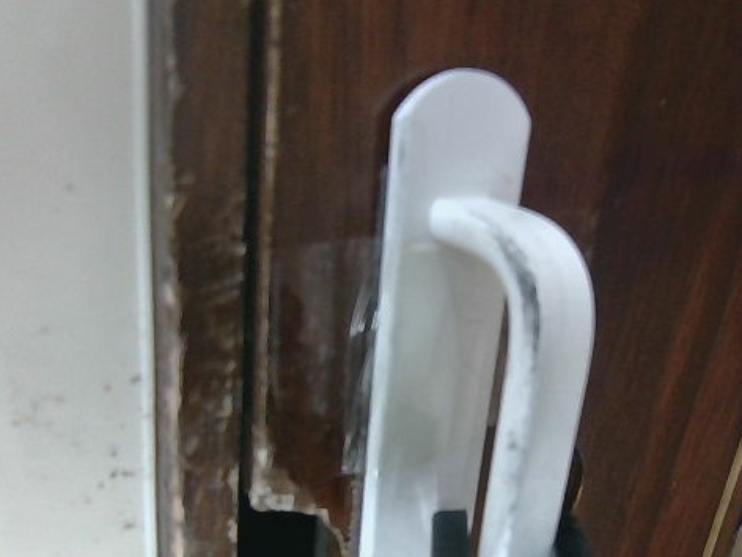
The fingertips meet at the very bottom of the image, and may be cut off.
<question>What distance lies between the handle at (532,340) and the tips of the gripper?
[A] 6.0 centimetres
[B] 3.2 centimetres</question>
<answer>A</answer>
